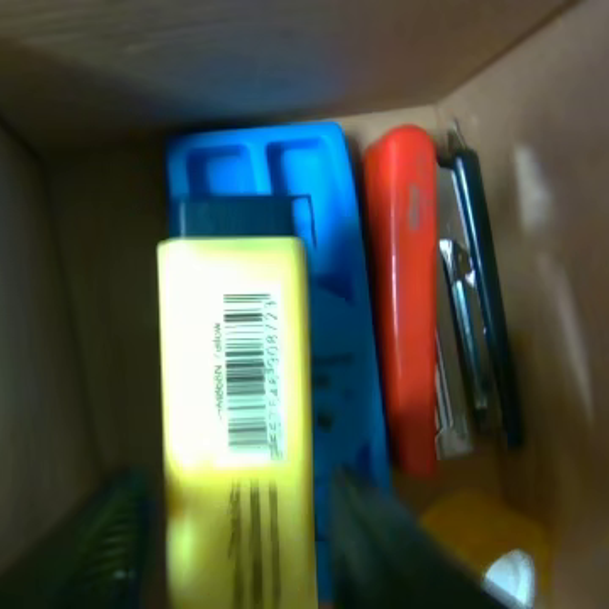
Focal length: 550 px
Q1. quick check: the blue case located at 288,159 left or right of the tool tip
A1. Looks like right.

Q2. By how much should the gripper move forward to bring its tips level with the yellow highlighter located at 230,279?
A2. 0.2 inches from the fingertips.

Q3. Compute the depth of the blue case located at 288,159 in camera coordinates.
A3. About 6.2 inches from the camera.

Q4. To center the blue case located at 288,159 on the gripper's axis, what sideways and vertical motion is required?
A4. The sideways and vertical offset from the gripper's axis to the blue case located at 288,159 is 0.6 inches right and 1.7 inches up.

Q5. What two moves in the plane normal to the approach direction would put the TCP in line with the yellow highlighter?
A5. Needs 0.0 inches right and 1.5 inches up to point at the yellow highlighter.

